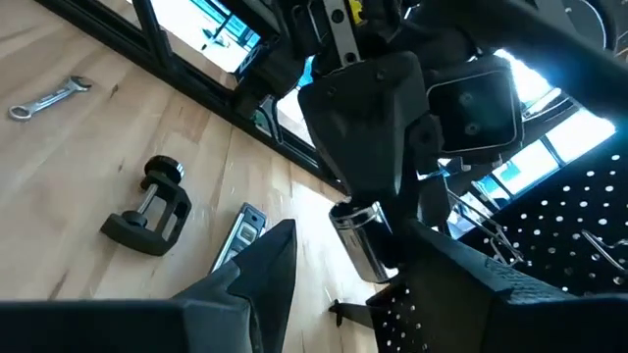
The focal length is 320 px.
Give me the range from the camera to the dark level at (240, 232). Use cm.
39.0
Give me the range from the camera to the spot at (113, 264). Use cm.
27.7
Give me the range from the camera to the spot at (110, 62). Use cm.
44.6
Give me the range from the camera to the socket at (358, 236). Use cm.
10.5
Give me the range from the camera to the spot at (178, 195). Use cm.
33.6
